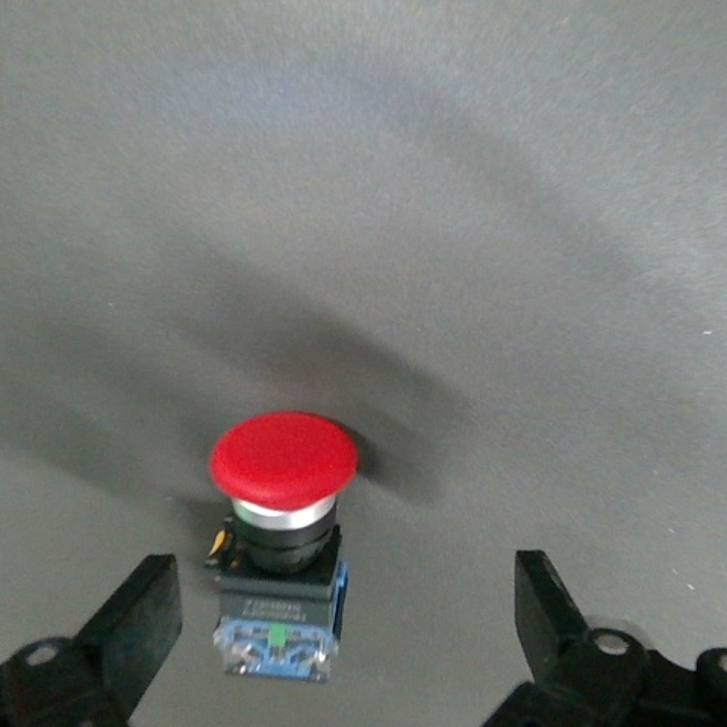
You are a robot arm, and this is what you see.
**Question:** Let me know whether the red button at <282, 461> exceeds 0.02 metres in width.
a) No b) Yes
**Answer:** b

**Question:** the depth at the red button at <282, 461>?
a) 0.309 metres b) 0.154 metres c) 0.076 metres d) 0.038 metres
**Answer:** b

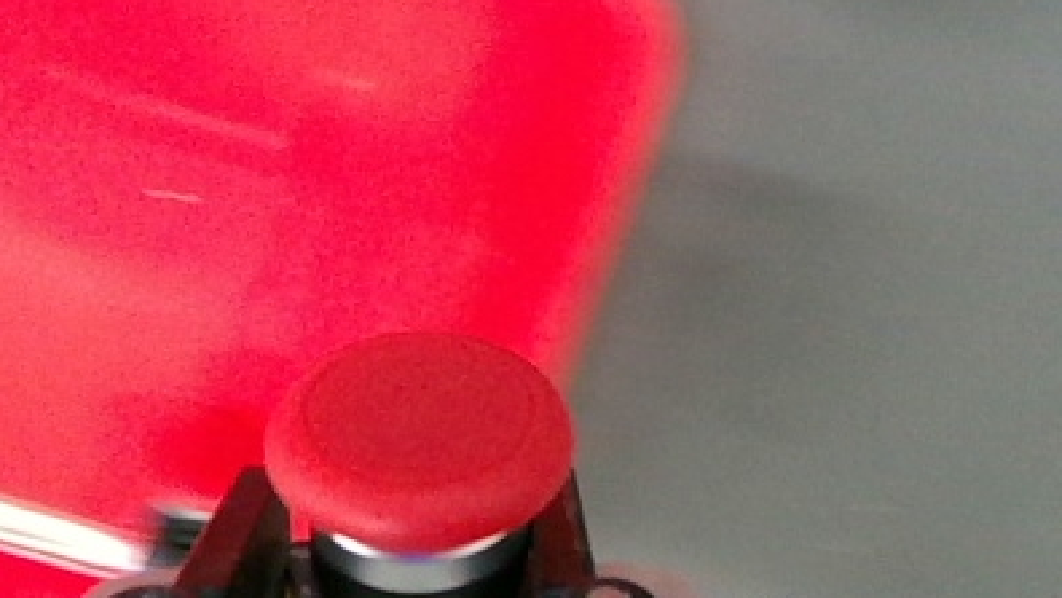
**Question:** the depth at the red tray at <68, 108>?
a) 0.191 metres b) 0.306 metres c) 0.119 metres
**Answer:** b

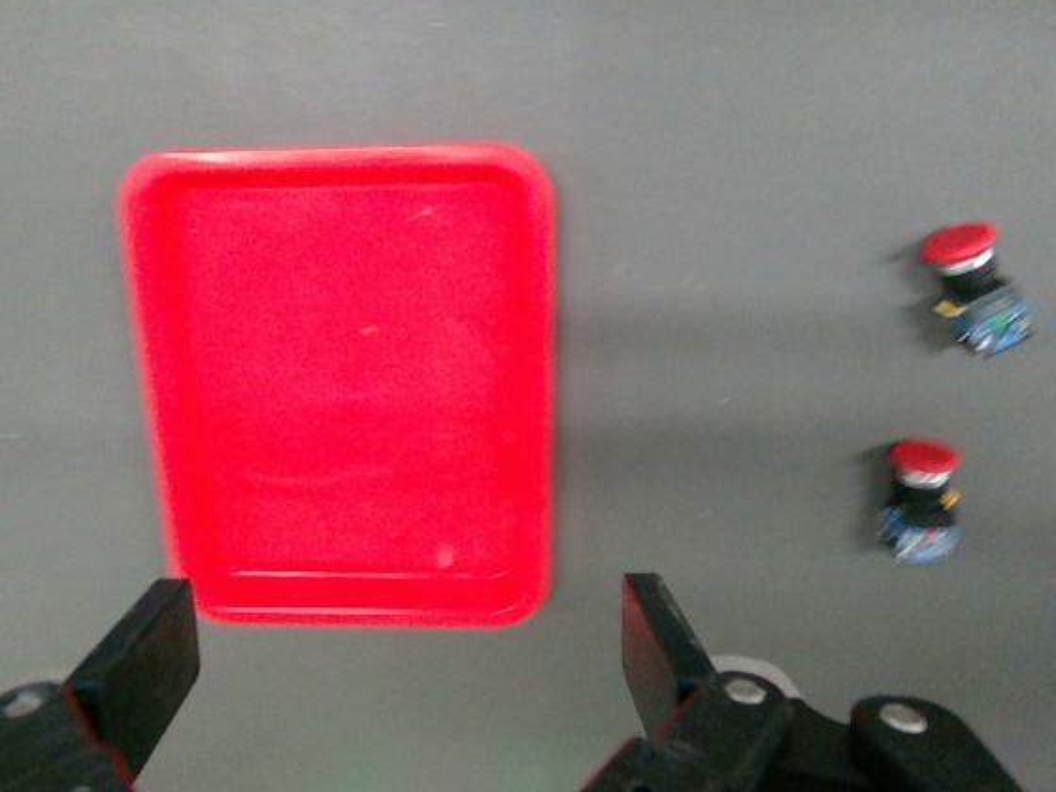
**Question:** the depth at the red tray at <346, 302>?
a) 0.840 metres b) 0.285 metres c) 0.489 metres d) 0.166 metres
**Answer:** c

